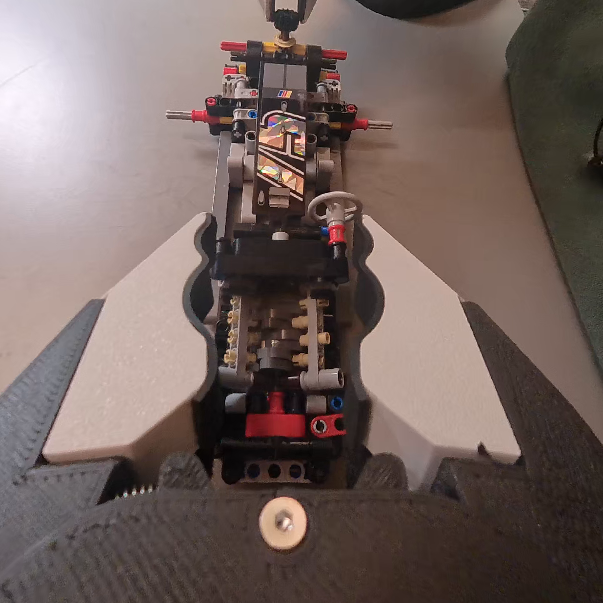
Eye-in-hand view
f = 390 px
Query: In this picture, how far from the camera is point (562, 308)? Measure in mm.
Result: 218
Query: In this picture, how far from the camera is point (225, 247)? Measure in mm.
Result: 159
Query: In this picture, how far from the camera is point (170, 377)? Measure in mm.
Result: 75
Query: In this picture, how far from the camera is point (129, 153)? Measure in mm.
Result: 224
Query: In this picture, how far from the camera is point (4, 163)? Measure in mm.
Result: 213
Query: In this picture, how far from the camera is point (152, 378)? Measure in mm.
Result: 75
